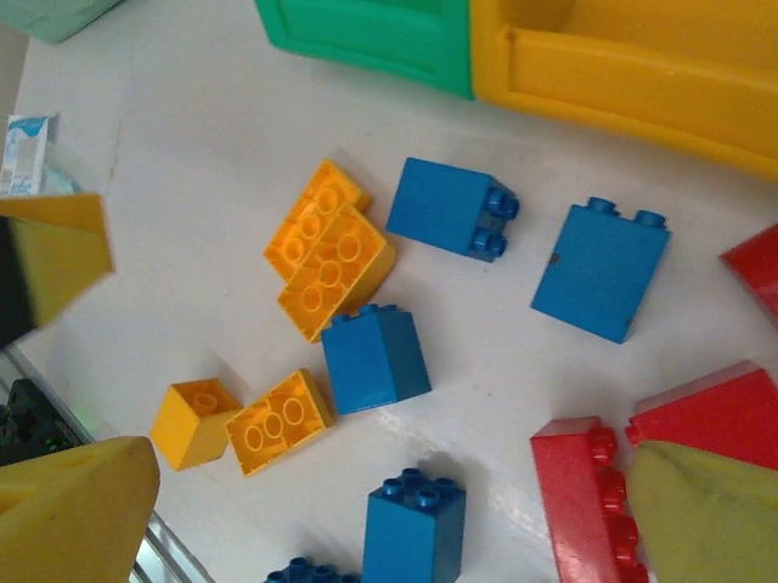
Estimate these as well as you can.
(1) If each object's y is its pixel distance from the top edge of the image, which is nearer zero, the blue brick at <605, 255> or the small blue lego at <373, 357>?
Solution: the blue brick
(2) Suppose a toss meant for the small blue lego at <373, 357> hit the blue brick at <605, 255> instead. Did it go wide to the left or right of the target, as seen by the camera?
Solution: right
(3) If a hook dragged the red lego at <574, 450> horizontally until it lined up with the picture's centre, would it move left or right?
Solution: left
(4) If the goal is to get the red lego at <574, 450> farther from the photo's vertical midline, should I tap its left or right side?
Solution: left
(5) Seen from the camera, in which direction would pushing the small blue lego at <373, 357> sideways first bring it nearer to the blue brick at <605, 255>: left or right?
Solution: right
(6) If the photo is rotated 90 degrees clockwise, which ends up farther right: the small blue lego at <373, 357> or the blue brick at <605, 255>?
Solution: the blue brick
